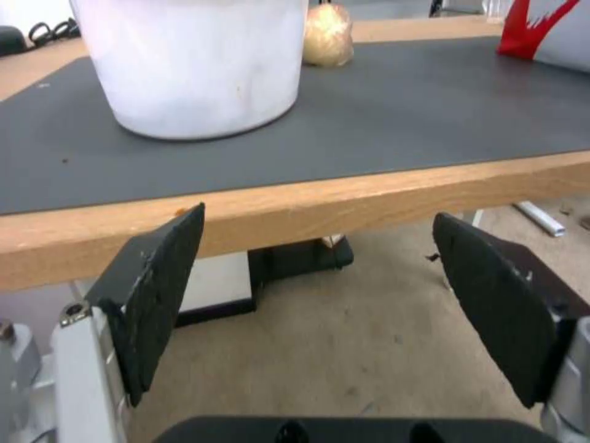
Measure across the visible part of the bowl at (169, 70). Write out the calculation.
Physical size ≈ 17.1 cm
Edges: (95, 70), (300, 70)
Size in the image = 300 − 95 = 205 px
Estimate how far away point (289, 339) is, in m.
1.047
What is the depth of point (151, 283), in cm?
8.7
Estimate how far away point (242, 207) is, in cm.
19.0
